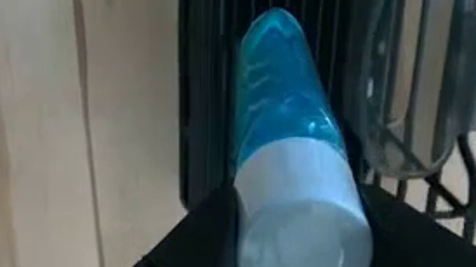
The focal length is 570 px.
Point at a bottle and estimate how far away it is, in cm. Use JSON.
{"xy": [303, 221], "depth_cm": 8.9}
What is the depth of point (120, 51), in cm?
22.1
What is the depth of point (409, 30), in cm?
14.9
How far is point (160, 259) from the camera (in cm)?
7.5
